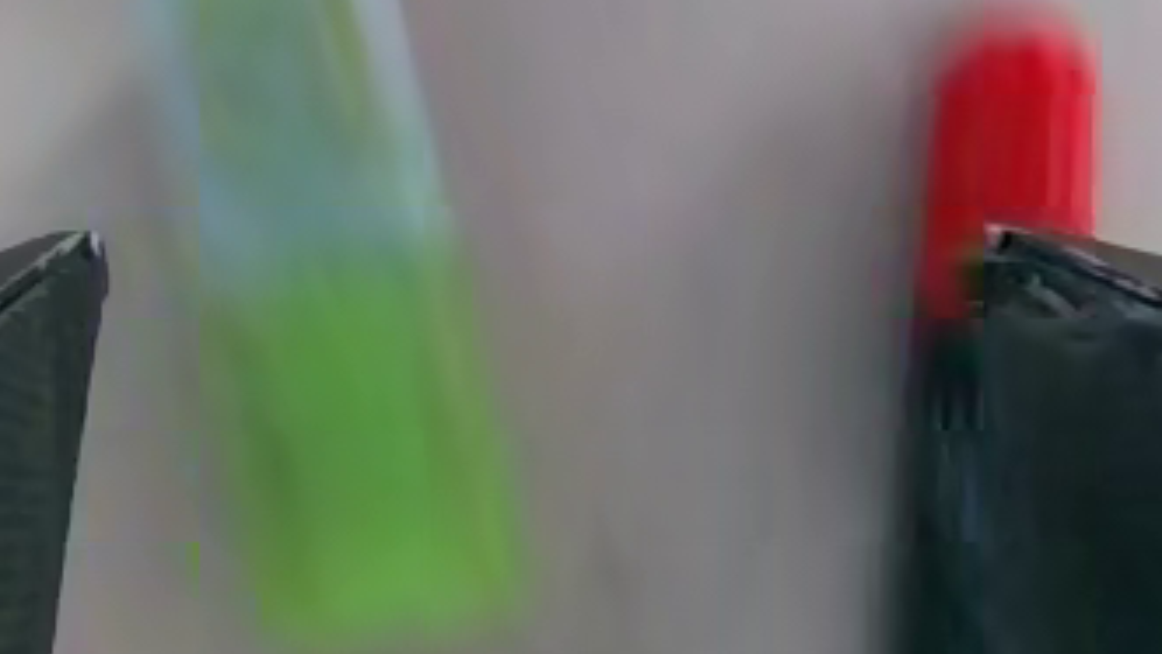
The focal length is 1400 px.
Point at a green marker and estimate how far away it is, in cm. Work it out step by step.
Location: (288, 131)
Opposite edges: (167, 91), (404, 42)
Span in pixels = sqrt((404 - 167)**2 + (91 - 42)**2) = 242 px
True span ~ 2.4 cm
Depth = focal length * true span / span in pixels = 1400 * 2.4 / 242 = 13.9 cm
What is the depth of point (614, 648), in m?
0.132
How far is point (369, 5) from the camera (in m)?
0.138
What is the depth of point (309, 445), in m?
0.129
